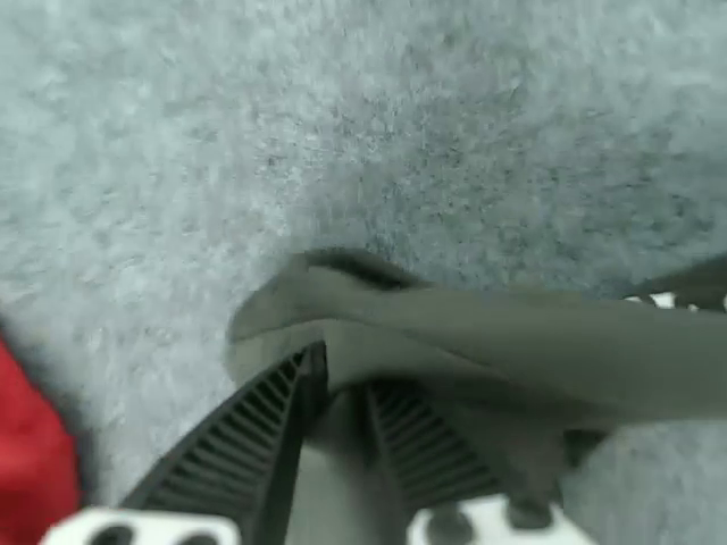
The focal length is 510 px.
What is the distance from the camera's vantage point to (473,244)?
0.19 meters

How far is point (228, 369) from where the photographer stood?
7.67 inches

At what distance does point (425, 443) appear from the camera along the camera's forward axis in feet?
0.32

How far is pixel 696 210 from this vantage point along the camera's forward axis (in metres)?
0.19

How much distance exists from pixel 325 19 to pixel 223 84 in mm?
45

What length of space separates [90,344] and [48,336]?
0.02 m

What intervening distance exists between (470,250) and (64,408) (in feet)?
0.55

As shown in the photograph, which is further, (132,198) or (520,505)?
(132,198)

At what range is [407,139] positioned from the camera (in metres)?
0.19

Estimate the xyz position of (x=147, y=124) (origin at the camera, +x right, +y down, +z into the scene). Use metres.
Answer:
(-0.080, -0.056, 0.192)

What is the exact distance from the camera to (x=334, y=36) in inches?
7.44

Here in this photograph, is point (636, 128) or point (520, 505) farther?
point (636, 128)

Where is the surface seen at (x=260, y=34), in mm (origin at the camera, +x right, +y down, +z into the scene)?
(-37, -88, 190)

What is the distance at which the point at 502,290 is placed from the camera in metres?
0.19

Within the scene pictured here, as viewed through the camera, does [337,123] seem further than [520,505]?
Yes

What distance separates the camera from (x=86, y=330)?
0.643 feet

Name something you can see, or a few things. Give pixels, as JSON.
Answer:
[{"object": "olive shirt", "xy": [511, 341]}]

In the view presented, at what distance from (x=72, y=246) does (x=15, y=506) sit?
92 mm
